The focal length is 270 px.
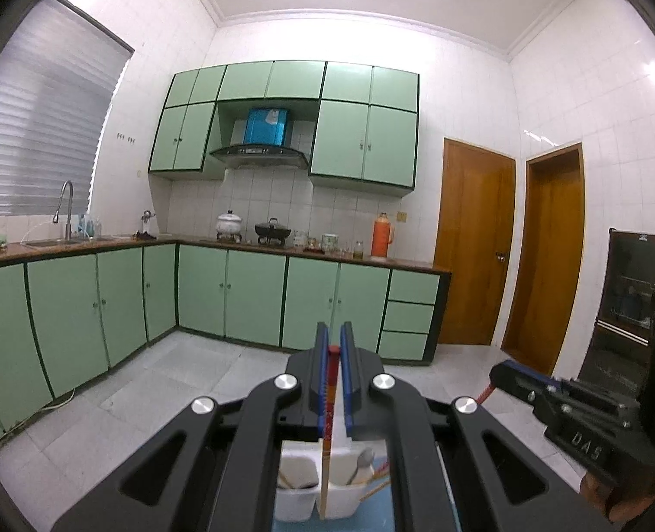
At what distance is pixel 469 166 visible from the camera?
2.230m

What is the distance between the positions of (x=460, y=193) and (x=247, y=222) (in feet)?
6.764

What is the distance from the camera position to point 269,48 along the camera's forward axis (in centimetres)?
214.4

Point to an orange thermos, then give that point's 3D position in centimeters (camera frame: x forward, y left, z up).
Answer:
(382, 236), at (186.5, -38.8, 21.3)

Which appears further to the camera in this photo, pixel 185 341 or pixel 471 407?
pixel 185 341

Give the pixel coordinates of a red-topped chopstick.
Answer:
(330,419)

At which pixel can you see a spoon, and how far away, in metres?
[363, 460], 0.314 metres

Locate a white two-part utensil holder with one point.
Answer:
(295, 499)

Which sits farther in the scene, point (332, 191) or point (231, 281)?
point (332, 191)

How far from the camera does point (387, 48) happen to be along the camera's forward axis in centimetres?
208.3

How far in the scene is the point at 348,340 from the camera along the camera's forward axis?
0.105 meters

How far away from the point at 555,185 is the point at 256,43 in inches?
137.42

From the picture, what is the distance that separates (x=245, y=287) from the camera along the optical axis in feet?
6.305

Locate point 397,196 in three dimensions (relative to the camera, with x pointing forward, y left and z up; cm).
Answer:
(224.4, -61.8, 61.7)

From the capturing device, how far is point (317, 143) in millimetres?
1848

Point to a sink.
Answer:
(55, 241)

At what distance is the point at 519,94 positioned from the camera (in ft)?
6.471

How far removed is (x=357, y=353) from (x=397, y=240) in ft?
7.745

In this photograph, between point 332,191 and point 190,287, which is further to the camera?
point 332,191

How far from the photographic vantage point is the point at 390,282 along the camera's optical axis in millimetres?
1846

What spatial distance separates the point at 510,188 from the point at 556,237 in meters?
0.737

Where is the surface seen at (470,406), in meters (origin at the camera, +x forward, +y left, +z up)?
(0.062, -0.042, -0.041)
